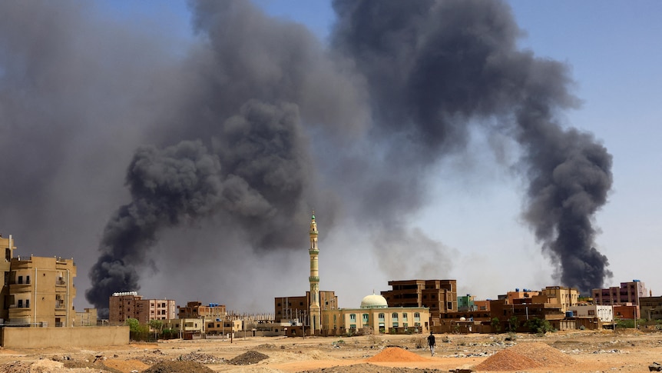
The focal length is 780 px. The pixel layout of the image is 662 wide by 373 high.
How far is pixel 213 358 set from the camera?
69.3 metres

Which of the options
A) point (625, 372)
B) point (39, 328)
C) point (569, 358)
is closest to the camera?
point (625, 372)

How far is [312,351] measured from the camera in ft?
228

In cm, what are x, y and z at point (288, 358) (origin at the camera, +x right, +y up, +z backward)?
(-341, -1378, -6247)

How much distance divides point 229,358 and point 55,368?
95.2 ft

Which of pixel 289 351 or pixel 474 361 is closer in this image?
pixel 474 361

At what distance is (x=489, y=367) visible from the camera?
153 ft

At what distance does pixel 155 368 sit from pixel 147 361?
15.9 m

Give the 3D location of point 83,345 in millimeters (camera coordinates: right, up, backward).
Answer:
(-25164, -16152, -79250)

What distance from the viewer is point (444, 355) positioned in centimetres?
6575

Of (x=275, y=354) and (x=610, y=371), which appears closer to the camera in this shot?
(x=610, y=371)

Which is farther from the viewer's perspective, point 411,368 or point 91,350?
point 91,350

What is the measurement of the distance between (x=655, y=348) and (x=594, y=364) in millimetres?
23637

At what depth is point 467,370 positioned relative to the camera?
4459 cm

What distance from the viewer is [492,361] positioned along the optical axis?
47.7m

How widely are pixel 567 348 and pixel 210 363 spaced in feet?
111

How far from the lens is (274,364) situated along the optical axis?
5653cm

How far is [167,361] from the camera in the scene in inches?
1768

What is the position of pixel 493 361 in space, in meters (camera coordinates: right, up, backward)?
(9.93, -10.66, -47.69)

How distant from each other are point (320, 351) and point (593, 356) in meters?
28.8

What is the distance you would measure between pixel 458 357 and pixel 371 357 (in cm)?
787

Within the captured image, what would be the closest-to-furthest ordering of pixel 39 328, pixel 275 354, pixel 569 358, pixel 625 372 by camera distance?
pixel 625 372
pixel 569 358
pixel 275 354
pixel 39 328

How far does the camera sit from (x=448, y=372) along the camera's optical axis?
44.2 meters
